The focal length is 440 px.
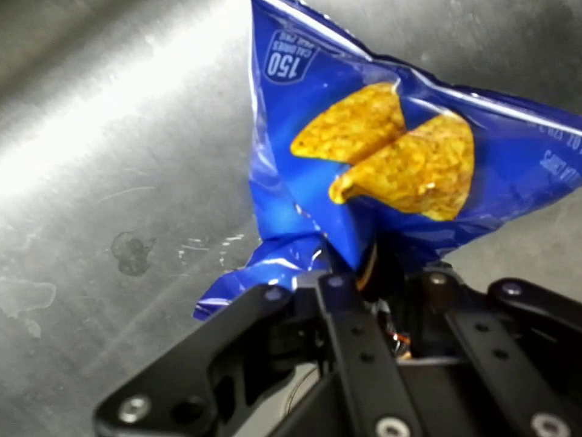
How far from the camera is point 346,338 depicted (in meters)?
0.093

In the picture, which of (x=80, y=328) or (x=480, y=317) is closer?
(x=480, y=317)

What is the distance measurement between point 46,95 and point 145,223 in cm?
7.1

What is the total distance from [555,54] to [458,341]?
0.143 m

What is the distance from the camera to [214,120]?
0.195 m

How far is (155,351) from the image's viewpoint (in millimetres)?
244

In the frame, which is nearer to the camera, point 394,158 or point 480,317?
point 480,317

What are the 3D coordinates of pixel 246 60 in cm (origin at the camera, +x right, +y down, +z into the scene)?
(-1.9, -6.6, 18.5)

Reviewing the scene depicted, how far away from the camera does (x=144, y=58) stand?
0.608ft

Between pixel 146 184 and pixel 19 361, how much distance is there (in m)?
0.131

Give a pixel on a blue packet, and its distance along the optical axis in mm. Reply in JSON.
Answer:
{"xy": [308, 188], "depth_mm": 132}

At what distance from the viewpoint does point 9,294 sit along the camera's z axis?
229mm

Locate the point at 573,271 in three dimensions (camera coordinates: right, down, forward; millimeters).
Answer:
(134, 25, 213)

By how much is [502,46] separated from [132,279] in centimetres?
20.0

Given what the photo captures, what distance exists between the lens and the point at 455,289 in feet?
0.392

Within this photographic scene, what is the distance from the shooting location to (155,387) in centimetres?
8.6

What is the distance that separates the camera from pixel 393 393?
0.255ft

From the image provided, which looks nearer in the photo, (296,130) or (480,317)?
(480,317)
